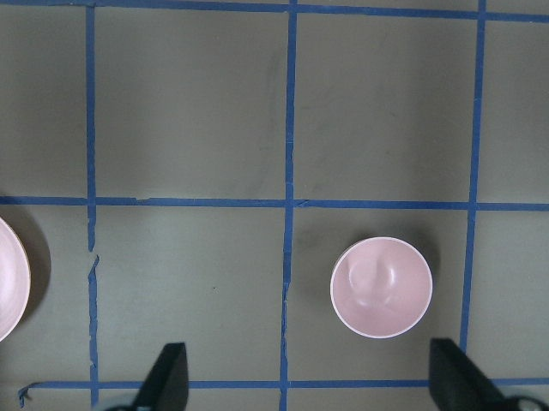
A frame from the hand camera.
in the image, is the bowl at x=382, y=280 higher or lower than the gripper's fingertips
higher
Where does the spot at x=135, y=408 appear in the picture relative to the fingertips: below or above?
below
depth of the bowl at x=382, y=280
about 50.9 centimeters
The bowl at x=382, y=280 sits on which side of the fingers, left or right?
right
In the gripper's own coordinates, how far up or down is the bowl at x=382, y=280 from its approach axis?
down 7.2 centimeters
